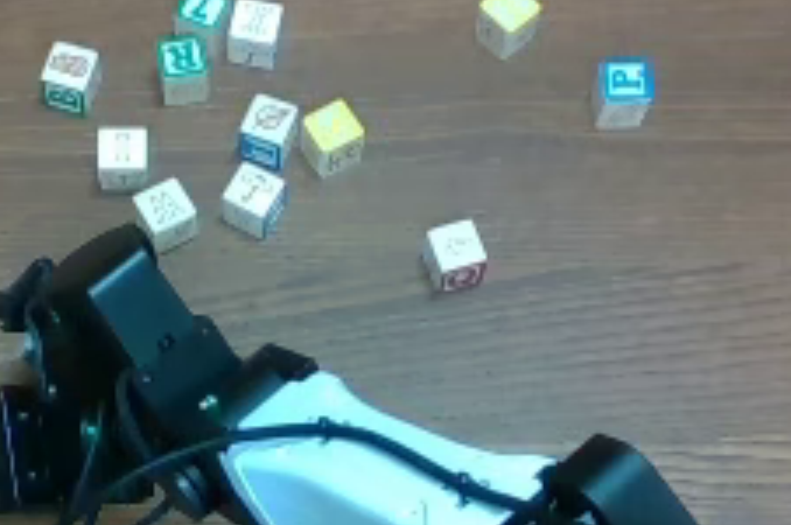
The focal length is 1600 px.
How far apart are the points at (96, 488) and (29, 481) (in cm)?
3.6
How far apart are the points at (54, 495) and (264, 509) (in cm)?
18.1
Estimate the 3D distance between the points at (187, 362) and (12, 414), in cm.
11.8
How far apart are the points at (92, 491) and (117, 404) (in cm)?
6.1
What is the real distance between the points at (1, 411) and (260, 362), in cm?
16.1
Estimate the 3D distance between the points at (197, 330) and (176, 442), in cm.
6.4
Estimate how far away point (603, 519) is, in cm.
58.0
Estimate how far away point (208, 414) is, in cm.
72.6
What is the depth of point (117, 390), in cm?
82.2
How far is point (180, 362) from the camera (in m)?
0.77
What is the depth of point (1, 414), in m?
0.83
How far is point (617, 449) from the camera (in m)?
0.55
